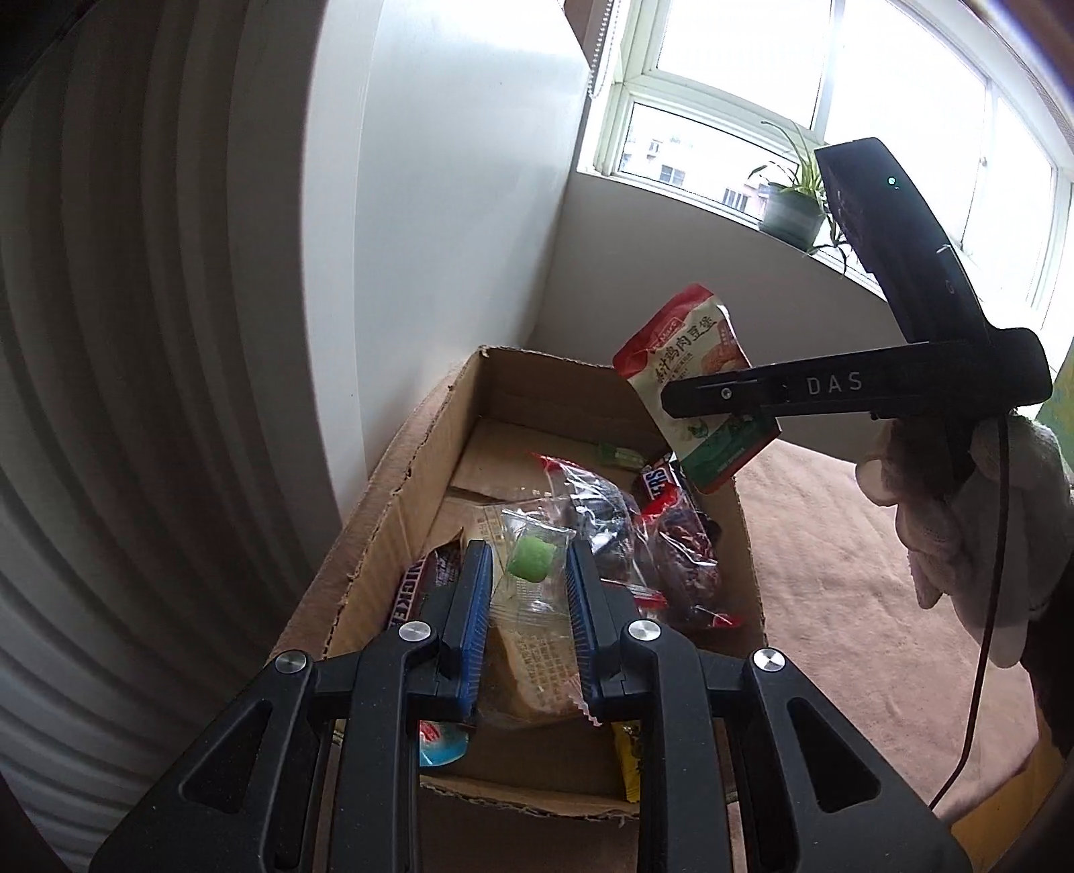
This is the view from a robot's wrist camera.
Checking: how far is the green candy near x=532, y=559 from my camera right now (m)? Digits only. 0.119
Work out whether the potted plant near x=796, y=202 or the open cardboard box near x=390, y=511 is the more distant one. potted plant
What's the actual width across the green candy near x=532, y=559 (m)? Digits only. 0.013
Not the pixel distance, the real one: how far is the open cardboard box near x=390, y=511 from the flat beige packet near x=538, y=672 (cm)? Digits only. 9.0
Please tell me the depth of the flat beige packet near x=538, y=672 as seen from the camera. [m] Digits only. 0.142
